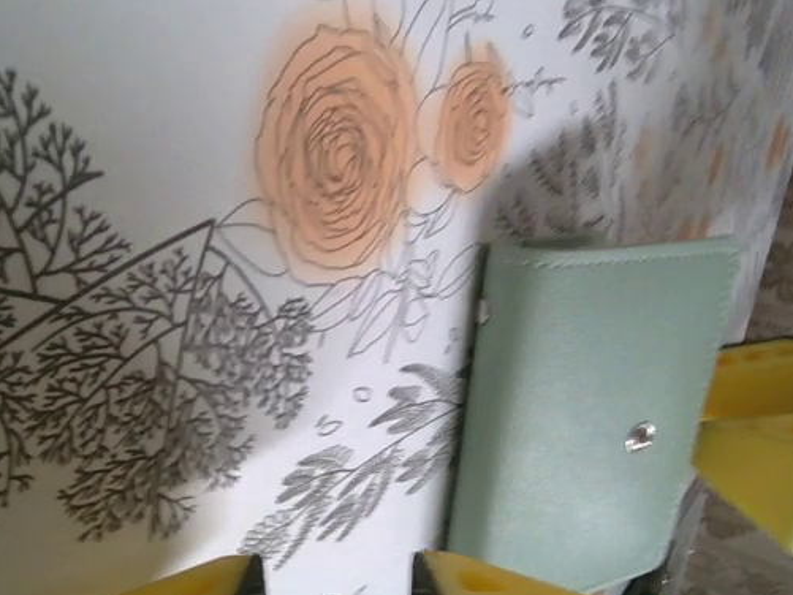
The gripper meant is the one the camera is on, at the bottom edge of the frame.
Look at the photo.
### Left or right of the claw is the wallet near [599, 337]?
right

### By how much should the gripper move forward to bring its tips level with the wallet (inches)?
2.6

